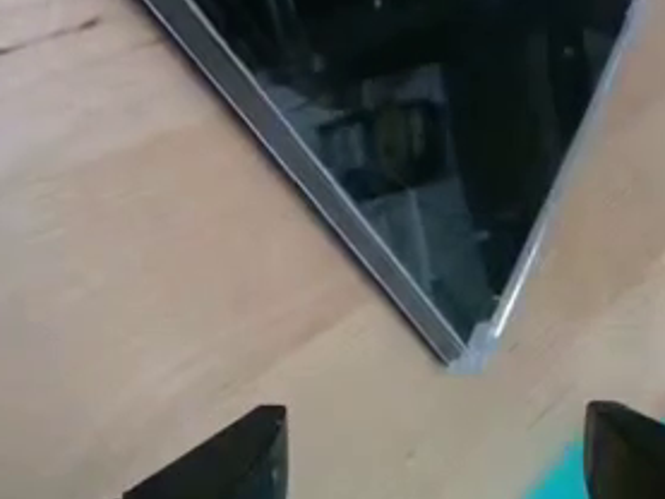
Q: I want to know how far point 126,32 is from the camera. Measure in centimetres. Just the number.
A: 13.3
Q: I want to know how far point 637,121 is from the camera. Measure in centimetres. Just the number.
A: 27.4
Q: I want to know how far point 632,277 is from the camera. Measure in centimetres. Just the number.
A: 26.8
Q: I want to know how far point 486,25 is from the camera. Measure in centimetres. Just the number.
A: 21.0
